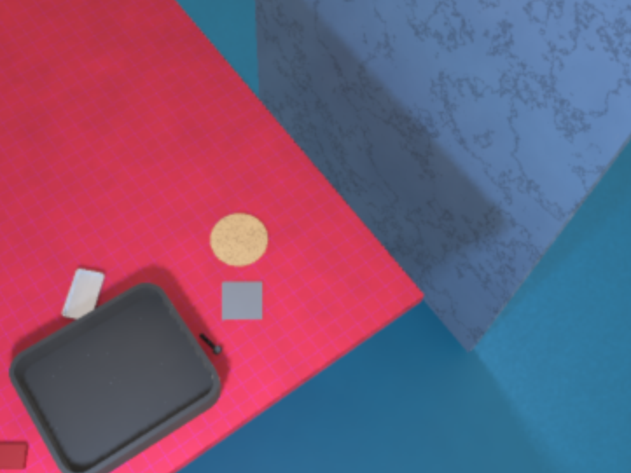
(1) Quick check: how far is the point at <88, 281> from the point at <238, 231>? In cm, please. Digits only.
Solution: 23.7
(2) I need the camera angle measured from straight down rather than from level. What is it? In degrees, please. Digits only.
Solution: 27
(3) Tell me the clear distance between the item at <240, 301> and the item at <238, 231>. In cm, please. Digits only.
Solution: 2.7
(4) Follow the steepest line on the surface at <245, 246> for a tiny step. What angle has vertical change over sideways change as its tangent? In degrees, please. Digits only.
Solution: 0
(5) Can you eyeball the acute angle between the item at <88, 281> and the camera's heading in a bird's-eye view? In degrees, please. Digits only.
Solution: 6
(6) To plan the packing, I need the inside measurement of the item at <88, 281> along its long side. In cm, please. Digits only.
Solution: 7.2
